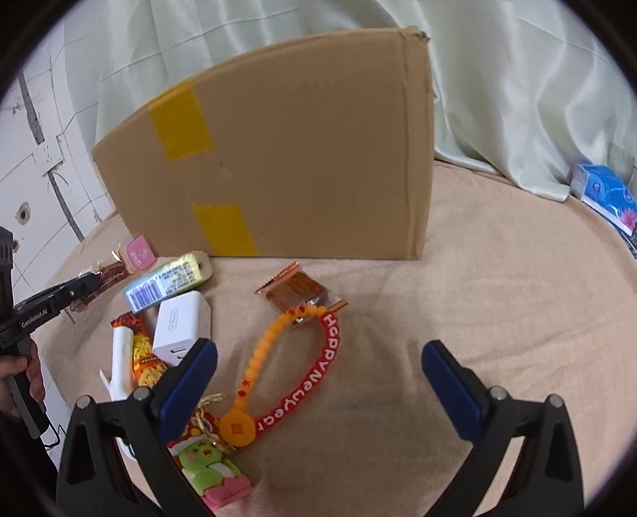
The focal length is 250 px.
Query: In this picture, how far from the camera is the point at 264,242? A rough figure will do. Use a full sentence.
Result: The distance between the camera and the point at 264,242 comes out to 19 cm.
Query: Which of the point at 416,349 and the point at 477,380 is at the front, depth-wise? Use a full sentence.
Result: In the depth comparison of the point at 416,349 and the point at 477,380, the closer one is the point at 477,380.
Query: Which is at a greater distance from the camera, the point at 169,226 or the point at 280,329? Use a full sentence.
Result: Of the point at 169,226 and the point at 280,329, the more distant from the viewpoint is the point at 169,226.
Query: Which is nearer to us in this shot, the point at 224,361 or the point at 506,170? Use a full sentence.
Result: Looking at the point at 224,361 and the point at 506,170, the camera sits closer to the point at 224,361.
